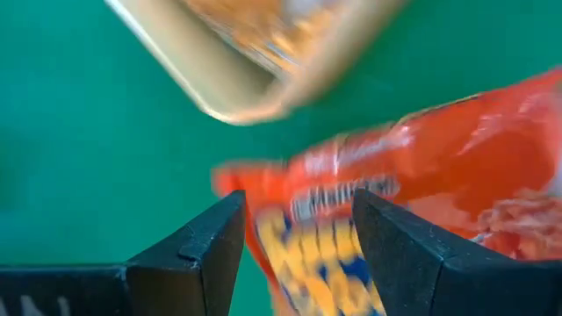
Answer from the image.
wrist-cam gripper alignment to the red Maruchan packet (millimetres; use signs: + is right and down) = [58, -17]
depth to the red Maruchan packet (millimetres) = 106
